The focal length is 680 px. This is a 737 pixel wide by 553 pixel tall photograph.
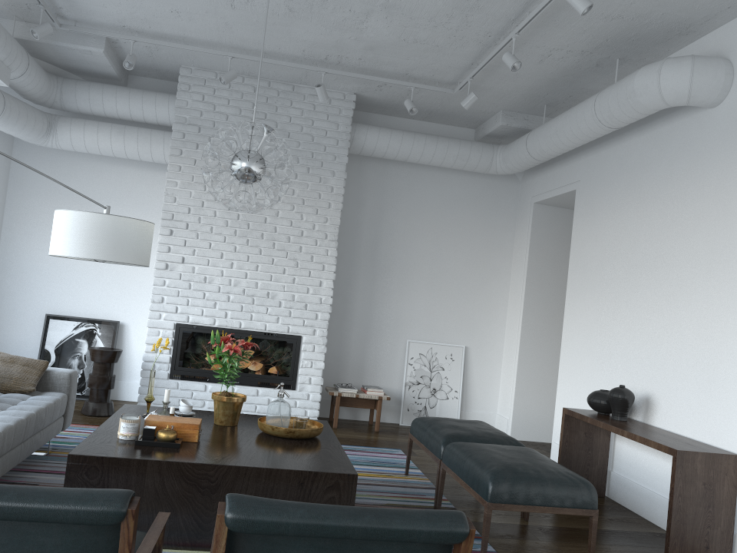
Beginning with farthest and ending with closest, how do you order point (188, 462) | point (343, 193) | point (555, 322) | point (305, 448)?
point (555, 322) → point (343, 193) → point (305, 448) → point (188, 462)

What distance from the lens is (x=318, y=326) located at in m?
6.45

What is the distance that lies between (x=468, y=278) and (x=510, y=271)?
49cm

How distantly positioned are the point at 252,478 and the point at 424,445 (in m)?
1.65

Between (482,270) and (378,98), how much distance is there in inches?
84.6

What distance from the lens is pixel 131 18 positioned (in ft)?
17.4

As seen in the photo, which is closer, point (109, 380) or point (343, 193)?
point (109, 380)

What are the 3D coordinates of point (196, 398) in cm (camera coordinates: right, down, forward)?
(-157, 112, 626)

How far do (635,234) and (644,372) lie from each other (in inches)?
40.5

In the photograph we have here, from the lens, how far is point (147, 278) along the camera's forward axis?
6.78 metres

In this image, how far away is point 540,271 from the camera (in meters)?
7.05

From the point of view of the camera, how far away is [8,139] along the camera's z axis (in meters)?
6.50

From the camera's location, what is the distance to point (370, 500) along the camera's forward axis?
421 cm

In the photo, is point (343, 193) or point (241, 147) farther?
point (343, 193)

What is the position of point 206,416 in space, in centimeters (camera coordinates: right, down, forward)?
(-101, 87, 423)

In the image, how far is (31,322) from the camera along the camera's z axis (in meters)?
6.59

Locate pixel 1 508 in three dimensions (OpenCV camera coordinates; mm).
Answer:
(-831, 526, 1548)

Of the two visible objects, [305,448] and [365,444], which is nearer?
[305,448]

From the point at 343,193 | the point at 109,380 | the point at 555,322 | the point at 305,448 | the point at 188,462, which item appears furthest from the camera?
the point at 555,322

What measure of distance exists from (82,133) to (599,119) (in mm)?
4505

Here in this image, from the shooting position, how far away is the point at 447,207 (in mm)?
7312

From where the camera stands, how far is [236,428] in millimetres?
3959

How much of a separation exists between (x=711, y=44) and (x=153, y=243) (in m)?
5.12
